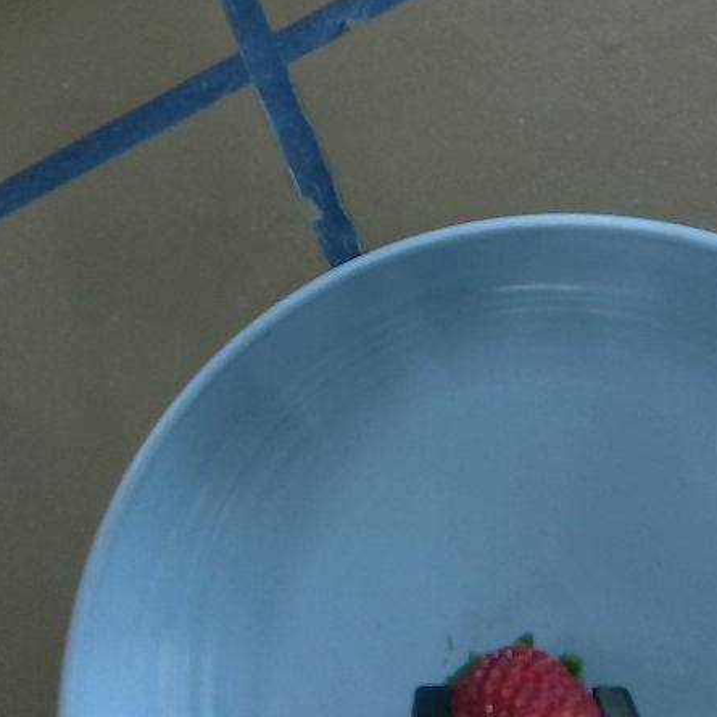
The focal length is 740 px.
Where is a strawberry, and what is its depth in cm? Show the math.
Pixel: (519, 680)
Edges: (456, 675), (576, 675)
Span in the image = 576 - 456 = 120 px
Real span ≈ 2.2 cm
Depth = focal length * real span / span in the image = 740 * 2.2 / 120 = 13.6 cm
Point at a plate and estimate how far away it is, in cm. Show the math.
Pixel: (638, 442)
Edges: (517, 218), (517, 635)
Span in the image = 635 - 218 = 417 px
Real span ≈ 8.8 cm
Depth = focal length * real span / span in the image = 740 * 8.8 / 417 = 15.6 cm
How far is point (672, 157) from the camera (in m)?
0.169
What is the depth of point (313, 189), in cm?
18.5
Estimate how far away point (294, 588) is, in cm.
16.7
